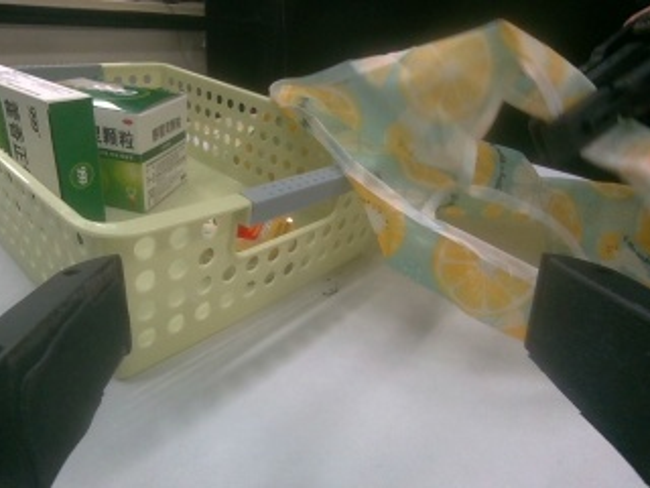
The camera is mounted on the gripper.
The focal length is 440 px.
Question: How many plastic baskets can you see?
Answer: One basket

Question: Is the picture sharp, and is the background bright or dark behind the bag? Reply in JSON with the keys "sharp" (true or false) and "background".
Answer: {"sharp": false, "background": "dark"}

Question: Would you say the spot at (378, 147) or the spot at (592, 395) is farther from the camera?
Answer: The spot at (378, 147).

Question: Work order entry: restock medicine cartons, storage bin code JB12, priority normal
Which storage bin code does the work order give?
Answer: The work order gives storage bin code JB12.

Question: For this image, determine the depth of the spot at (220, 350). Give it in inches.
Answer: Approx. 8.6in.

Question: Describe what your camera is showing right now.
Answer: A pale green perforated basket holding green and white boxes sits on a white surface, next to a bag with a citrus-slice print, with dark gripper fingers at both sides of the view.

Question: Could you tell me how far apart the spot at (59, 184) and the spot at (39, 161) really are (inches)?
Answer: Approx. 0.7in.

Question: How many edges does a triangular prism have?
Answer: A triangular prism has nine edges.

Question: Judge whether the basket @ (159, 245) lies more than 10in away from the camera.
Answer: No.

